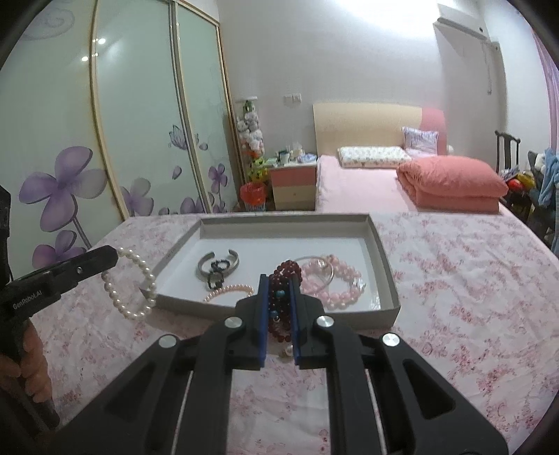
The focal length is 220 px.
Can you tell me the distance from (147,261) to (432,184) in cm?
124.2

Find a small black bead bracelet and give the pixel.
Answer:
[217, 273]

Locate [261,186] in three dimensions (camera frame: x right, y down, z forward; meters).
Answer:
(-0.172, -0.425, 2.150)

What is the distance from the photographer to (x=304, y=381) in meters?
0.161

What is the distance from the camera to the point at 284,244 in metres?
0.360

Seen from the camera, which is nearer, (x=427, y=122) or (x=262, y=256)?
(x=262, y=256)

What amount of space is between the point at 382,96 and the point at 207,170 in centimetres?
187.8

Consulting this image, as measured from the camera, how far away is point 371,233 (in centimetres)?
32.1

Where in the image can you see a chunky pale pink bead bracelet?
(341, 284)

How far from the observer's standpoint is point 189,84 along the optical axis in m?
1.342

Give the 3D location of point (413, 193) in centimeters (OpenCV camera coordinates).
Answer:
(81.9, -21.0, 111.1)

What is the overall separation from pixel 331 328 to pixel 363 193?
52.21 inches

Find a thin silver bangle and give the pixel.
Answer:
(314, 270)

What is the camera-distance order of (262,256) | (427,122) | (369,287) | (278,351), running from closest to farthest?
(278,351) → (369,287) → (262,256) → (427,122)

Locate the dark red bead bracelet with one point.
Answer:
(281, 298)

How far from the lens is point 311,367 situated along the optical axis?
0.068m

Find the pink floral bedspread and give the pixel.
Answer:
[472,280]

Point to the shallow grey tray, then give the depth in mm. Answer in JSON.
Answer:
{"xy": [383, 259], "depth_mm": 257}

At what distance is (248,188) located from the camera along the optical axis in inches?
84.65

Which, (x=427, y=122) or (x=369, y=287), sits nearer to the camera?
(x=369, y=287)

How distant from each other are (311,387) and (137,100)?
57.59 inches

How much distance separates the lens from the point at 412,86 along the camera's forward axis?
1.555 m

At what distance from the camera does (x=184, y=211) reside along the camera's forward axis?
147.2cm
